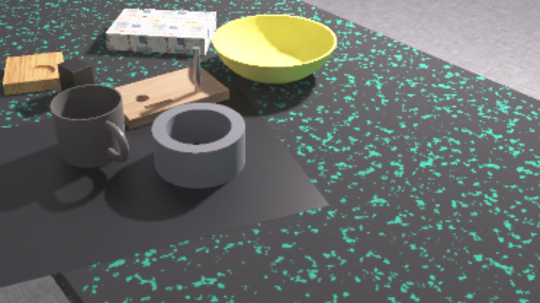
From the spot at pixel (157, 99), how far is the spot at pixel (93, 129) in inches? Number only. 5.9
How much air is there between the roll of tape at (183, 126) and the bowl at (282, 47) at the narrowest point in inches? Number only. 4.2
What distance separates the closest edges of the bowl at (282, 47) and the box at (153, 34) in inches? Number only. 1.3
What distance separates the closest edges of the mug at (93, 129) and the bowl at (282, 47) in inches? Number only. 6.9
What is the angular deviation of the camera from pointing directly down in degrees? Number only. 55
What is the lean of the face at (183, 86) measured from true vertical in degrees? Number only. 90
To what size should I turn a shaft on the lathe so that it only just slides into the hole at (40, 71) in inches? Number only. 1.6
